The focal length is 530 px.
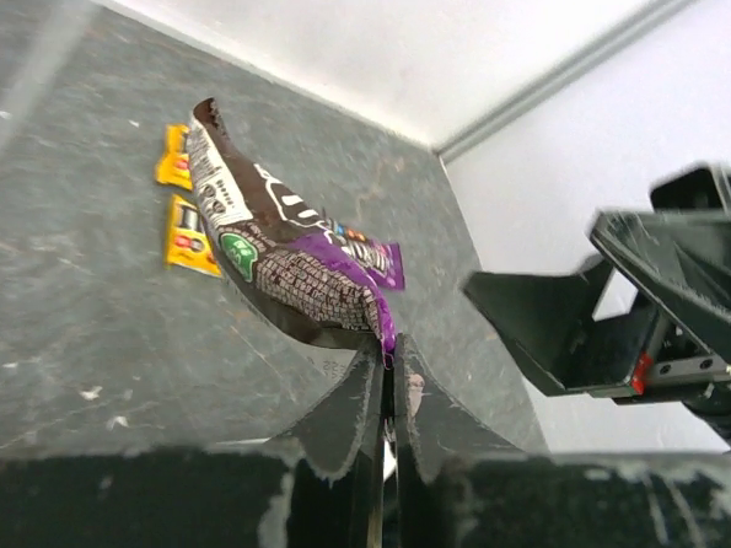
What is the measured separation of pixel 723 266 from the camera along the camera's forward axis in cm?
19.9

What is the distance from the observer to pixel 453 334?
684 millimetres

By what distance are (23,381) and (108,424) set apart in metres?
0.05

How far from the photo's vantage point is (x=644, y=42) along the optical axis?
73.9 cm

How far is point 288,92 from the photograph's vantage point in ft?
2.10

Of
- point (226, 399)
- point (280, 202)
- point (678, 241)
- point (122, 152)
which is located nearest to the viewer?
point (280, 202)

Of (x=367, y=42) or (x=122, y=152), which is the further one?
(x=367, y=42)

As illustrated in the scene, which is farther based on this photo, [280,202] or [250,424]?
[250,424]

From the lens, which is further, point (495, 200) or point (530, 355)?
point (495, 200)

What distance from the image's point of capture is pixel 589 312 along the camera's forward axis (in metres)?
0.29

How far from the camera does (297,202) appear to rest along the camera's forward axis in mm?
171

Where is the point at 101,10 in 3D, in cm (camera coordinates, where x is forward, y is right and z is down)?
(48.3, -23.3, -23.3)

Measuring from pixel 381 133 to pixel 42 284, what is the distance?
0.53 metres

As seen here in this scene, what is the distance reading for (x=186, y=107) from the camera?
19.97 inches

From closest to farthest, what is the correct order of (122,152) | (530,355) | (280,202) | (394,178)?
(280,202) → (530,355) → (122,152) → (394,178)

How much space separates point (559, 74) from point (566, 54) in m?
0.03

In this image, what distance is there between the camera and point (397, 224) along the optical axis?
701 millimetres

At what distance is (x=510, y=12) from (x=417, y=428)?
71.6cm

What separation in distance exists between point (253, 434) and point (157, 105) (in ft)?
0.98

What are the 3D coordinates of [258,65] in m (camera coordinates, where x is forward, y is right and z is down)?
(0.624, -0.123, -0.241)

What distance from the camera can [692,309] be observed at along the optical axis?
0.18 m

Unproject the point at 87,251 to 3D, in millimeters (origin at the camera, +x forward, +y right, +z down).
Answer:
(378, -192, -16)

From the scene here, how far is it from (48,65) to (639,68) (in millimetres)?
726
